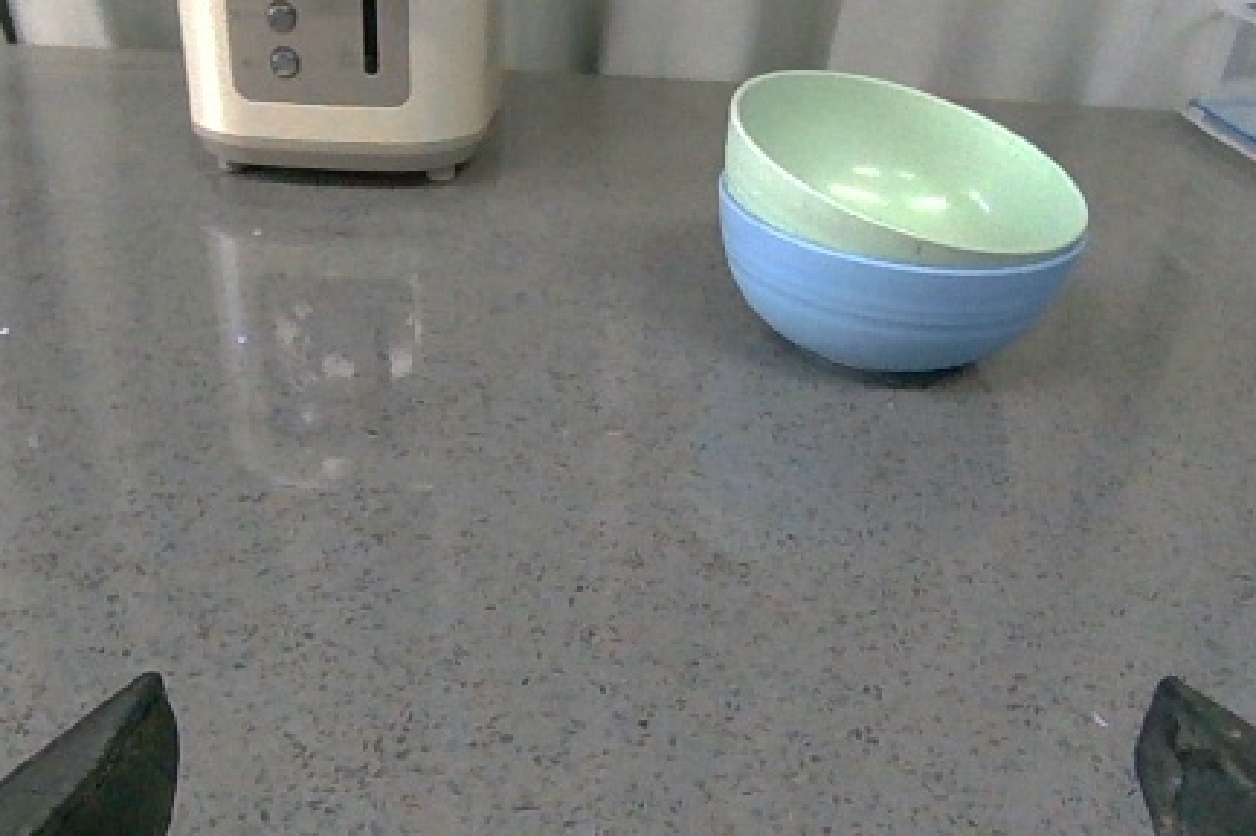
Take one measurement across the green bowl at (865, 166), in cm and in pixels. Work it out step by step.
Real size ≈ 13.3 cm
Opposite edges: (730, 132), (1084, 220)
Size in the image = sqrt((1084 - 730)^2 + (220 - 132)^2) = 365 px
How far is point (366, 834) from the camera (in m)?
0.243
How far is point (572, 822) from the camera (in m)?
0.248
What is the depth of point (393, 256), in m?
0.507
